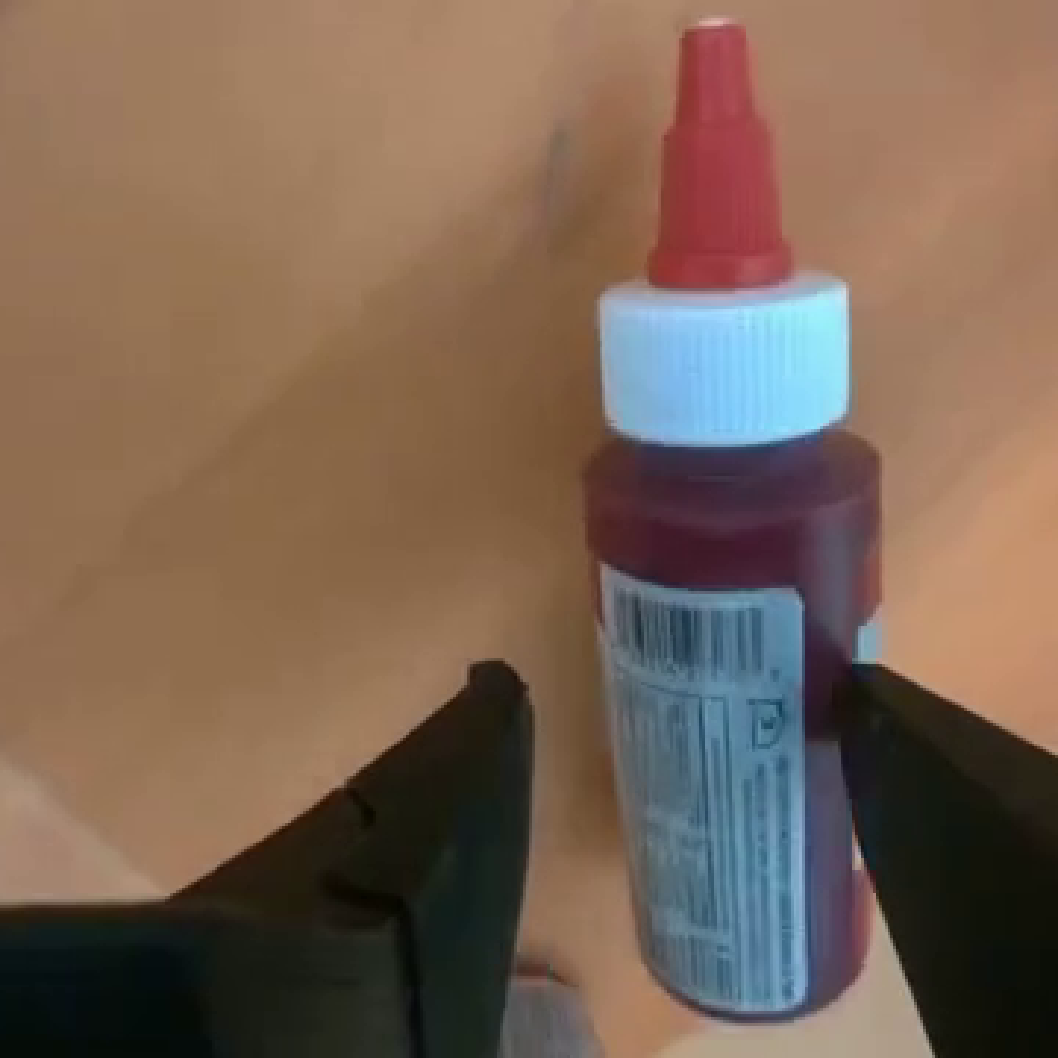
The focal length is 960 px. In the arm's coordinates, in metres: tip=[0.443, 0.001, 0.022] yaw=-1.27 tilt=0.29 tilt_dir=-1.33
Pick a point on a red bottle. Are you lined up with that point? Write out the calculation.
Red bottle: pixel (727, 559)
Where the gripper would land: (689, 696)
Offset right in the image ~ 0.001 m
Offset up in the image ~ 0.020 m
Image right, in the arm's axes = (cos(yaw), sin(yaw)) = (cos(-1.27), sin(-1.27)) = (0.296, -0.955)
Image up, in the arm's axes = (-sin(yaw), cos(yaw)) = (0.955, 0.296)
Move = offset right * image right + offset up * image up = 0.001 * (0.296, -0.955) + 0.020 * (0.955, 0.296) = (0.019, 0.005) m
New position = tip + move = (0.443, 0.001) + (0.019, 0.005) = (0.462, 0.006) m
Distance to move = sqrt(0.019**2 + 0.005**2) = 0.01965 m
Lined up (within 0.02 m)? 0.01965 < 0.02, so yes
